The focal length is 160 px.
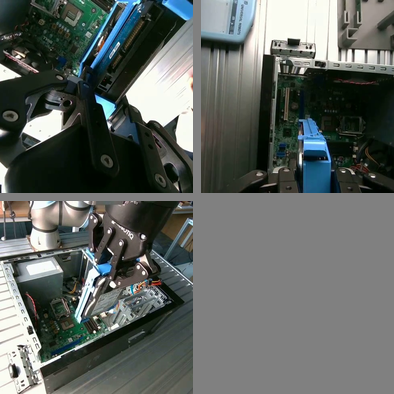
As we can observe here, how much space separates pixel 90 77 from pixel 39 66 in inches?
7.78

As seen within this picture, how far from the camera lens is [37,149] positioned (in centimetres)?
6.4

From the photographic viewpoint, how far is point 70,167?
64 mm

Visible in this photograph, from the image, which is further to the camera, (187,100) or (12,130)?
(187,100)

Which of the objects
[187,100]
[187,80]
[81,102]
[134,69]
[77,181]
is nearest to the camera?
[77,181]

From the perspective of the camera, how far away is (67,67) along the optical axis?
43.0cm

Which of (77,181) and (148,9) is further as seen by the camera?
(148,9)

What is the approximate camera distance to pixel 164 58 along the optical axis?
42.3 centimetres

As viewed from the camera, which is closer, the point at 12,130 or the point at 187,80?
the point at 12,130

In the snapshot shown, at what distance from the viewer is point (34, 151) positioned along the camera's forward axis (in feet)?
0.205

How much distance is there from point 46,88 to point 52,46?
0.349m

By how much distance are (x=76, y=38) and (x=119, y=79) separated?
0.302m

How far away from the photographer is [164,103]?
494 millimetres

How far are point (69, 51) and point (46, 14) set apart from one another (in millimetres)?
100

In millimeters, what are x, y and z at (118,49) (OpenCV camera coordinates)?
(17, -37, 126)

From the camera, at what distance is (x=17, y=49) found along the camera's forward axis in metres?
0.319

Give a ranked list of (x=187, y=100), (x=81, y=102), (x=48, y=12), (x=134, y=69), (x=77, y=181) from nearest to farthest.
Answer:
(x=77, y=181) < (x=81, y=102) < (x=134, y=69) < (x=48, y=12) < (x=187, y=100)

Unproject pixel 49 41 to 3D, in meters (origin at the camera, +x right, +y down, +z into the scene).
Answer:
(-0.120, -0.142, 0.403)

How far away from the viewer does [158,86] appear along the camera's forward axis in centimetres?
46.7

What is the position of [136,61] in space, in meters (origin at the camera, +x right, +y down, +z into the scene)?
(0.031, -0.027, 0.125)

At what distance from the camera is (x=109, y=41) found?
14.2cm

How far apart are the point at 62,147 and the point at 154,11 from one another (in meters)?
0.107

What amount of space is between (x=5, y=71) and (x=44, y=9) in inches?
6.90
